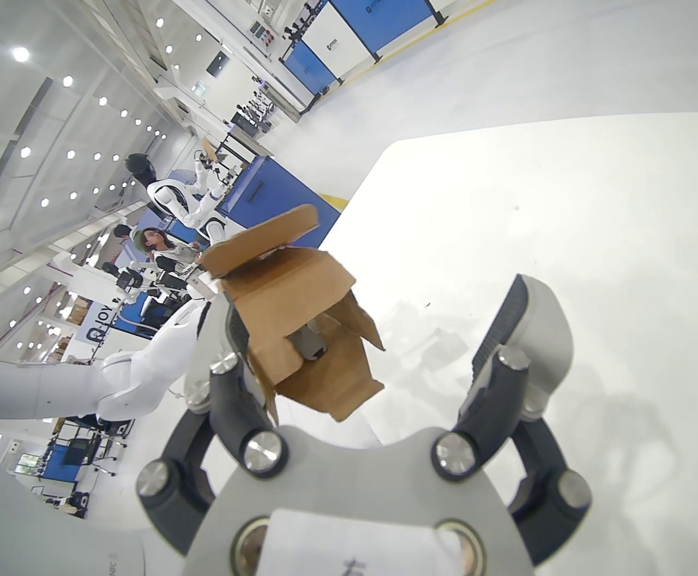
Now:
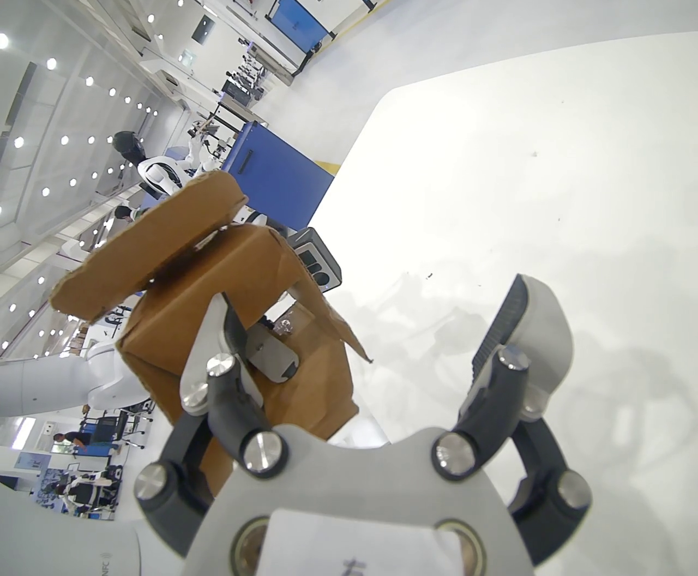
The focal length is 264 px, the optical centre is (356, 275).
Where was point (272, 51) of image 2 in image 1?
[282, 90]
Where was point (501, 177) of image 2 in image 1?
[486, 224]
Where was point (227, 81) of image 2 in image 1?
[236, 113]
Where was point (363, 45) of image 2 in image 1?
[367, 93]
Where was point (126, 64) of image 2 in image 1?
[140, 89]
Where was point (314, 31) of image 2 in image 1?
[323, 76]
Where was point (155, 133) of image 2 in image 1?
[161, 155]
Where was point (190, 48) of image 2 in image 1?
[204, 80]
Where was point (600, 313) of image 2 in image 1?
hidden
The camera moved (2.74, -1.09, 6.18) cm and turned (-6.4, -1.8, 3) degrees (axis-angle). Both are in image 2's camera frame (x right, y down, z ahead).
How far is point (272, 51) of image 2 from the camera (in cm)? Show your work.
In image 1: (282, 90)
Lens distortion: too large to triangulate
Estimated depth ≈ 432.1 cm
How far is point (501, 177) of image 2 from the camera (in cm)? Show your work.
In image 1: (486, 224)
Lens distortion: small
Without the rotation = (486, 224) rotated by (6.4, 1.8, -3) degrees = (497, 184)
Disparity in y = 184 - 177 = 7 px, too small to triangulate
Estimated depth ≈ 35.6 cm
